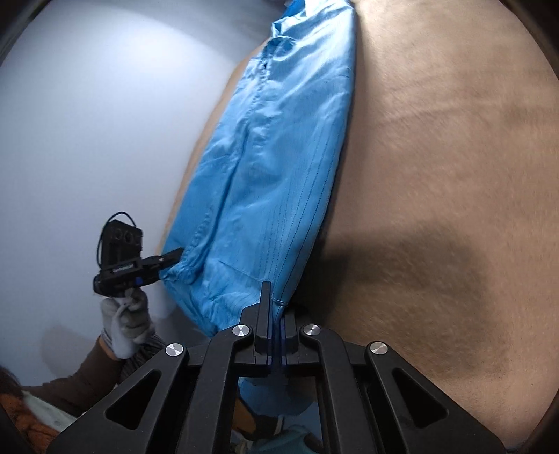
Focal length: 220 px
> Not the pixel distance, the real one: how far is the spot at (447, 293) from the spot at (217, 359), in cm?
The distance is about 10.1cm.
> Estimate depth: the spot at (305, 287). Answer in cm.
I'd estimate 14.5cm.
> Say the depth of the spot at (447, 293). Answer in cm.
It's roughly 7.3cm from the lens.
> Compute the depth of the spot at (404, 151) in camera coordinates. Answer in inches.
Looks like 4.4in.
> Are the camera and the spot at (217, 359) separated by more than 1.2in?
yes
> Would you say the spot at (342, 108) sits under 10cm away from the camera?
no
